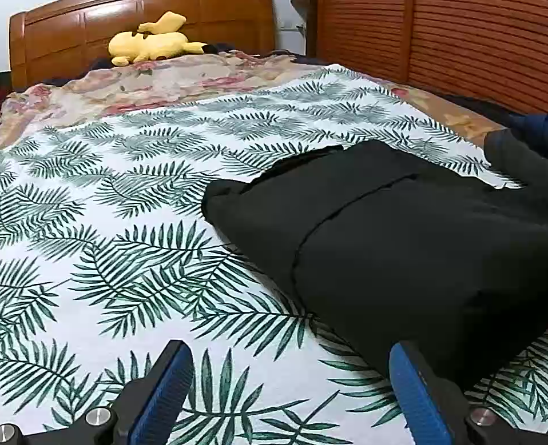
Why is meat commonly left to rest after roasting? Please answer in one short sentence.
Resting helps the meat retain its juices when it is cut.
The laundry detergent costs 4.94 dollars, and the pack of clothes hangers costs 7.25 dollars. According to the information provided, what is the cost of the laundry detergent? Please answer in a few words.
4.94 dollars
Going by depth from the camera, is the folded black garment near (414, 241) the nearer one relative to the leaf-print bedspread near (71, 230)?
Yes.
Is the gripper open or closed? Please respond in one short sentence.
The gripper is open.
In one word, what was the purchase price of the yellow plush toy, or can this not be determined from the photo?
Indeterminable
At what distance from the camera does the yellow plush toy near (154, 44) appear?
Around 54.8 inches.
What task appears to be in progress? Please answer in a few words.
Handling or folding clothing
